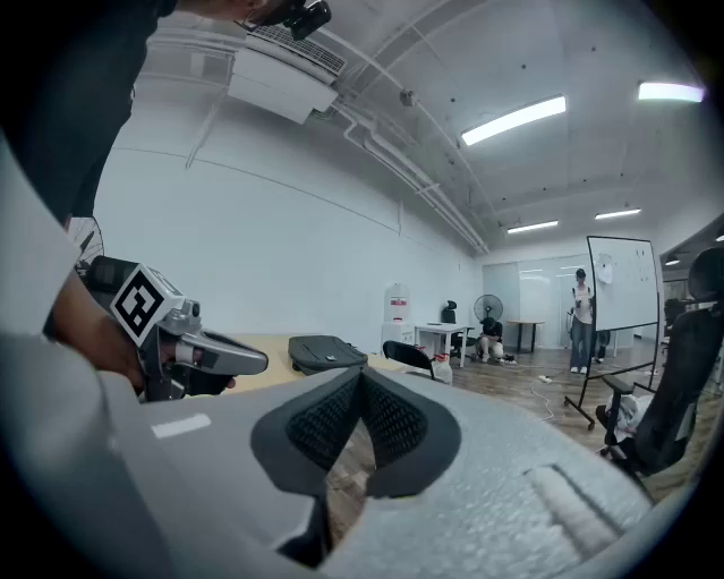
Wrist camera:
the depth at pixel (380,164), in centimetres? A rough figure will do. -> Roughly 214 centimetres.
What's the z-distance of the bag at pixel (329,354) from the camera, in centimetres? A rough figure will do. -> Roughly 83 centimetres.
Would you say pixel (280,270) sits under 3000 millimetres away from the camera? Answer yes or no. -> Yes.
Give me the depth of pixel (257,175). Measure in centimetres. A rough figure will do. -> Roughly 119 centimetres.
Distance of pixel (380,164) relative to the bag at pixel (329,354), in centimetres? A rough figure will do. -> Roughly 255 centimetres.
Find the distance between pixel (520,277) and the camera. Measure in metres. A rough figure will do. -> Roughly 3.24 metres.
